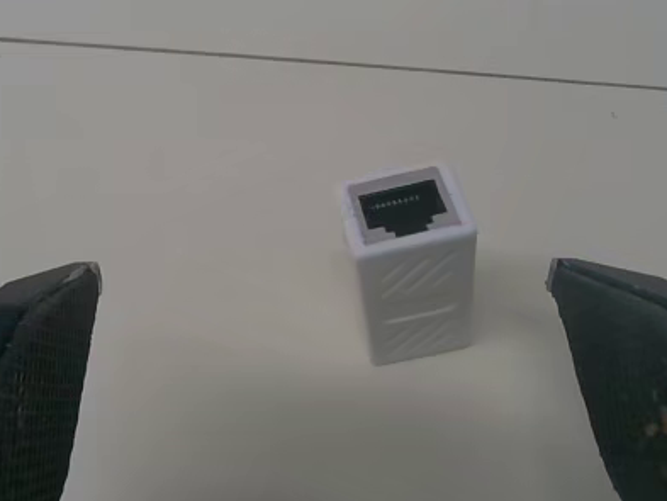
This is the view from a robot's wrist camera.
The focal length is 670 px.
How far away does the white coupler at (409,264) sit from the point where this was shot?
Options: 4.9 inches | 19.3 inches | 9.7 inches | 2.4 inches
4.9 inches

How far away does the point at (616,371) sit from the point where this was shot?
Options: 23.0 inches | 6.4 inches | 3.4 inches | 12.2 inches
3.4 inches

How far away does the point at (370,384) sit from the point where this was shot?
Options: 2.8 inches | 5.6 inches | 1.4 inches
5.6 inches

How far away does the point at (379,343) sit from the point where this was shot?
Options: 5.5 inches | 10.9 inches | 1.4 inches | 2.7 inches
5.5 inches

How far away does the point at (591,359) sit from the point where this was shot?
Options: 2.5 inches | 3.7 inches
3.7 inches

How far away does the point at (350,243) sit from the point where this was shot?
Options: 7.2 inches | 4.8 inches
4.8 inches

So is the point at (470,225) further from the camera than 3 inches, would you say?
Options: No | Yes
Yes

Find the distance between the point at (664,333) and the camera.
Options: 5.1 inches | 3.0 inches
3.0 inches

